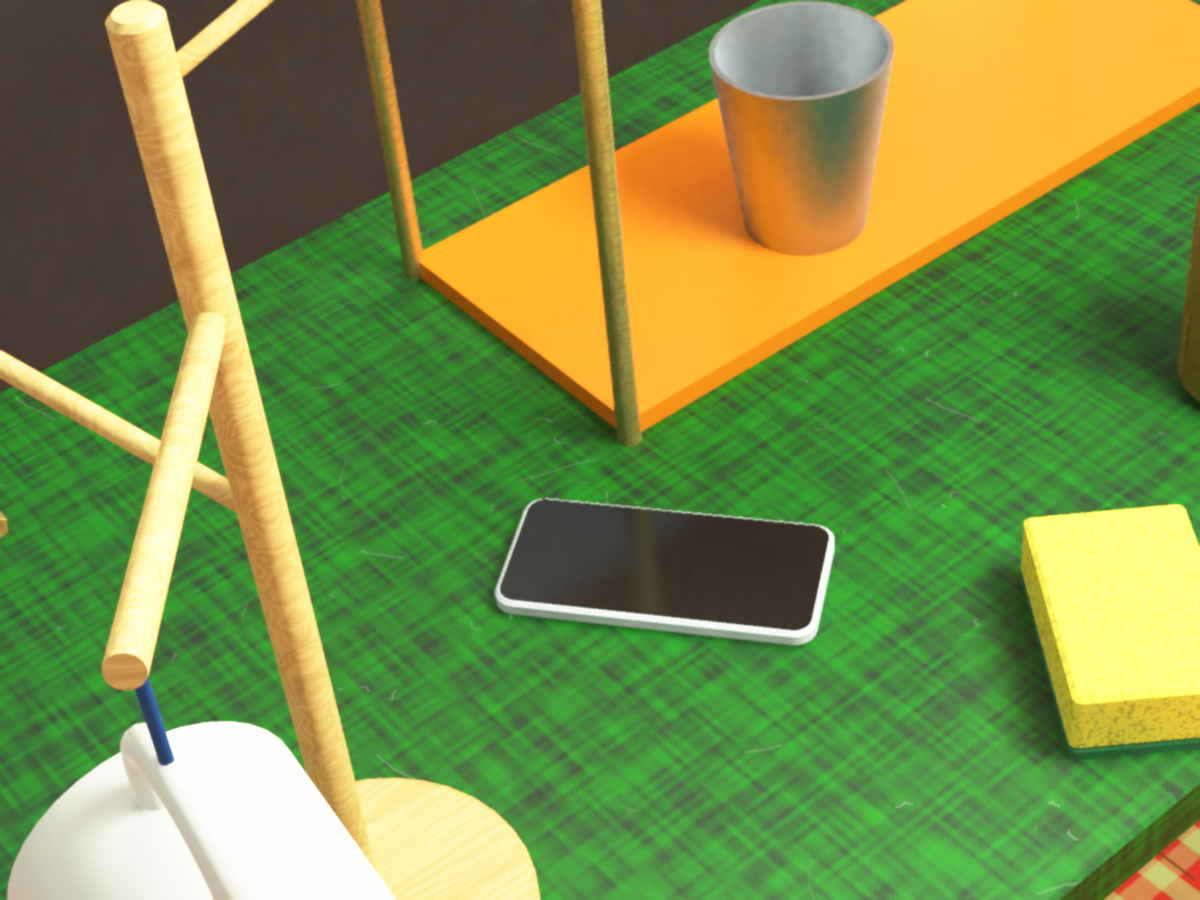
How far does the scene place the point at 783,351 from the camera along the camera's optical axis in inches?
41.79

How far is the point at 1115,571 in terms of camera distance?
2.897 feet

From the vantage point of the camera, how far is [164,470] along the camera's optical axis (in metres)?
0.535

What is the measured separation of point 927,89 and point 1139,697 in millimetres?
474

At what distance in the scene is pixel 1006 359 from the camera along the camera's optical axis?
3.422 feet

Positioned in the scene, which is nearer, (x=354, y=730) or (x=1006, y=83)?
(x=354, y=730)

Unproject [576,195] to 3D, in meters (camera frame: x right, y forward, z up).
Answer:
(-0.013, 1.156, 0.136)

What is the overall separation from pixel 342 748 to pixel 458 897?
0.328 ft

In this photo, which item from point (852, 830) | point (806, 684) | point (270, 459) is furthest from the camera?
point (806, 684)

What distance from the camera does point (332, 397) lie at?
106.4cm

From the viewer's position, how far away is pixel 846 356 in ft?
3.460

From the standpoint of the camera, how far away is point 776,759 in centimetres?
87.1

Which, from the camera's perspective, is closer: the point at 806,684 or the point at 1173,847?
the point at 806,684

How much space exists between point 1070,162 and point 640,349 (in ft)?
0.869

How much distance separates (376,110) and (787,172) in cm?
20.4

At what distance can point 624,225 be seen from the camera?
1132 mm

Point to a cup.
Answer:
(803, 139)

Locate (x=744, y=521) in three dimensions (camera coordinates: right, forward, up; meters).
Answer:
(0.064, 0.963, -0.032)

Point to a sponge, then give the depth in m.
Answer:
(1118, 627), 0.860 m
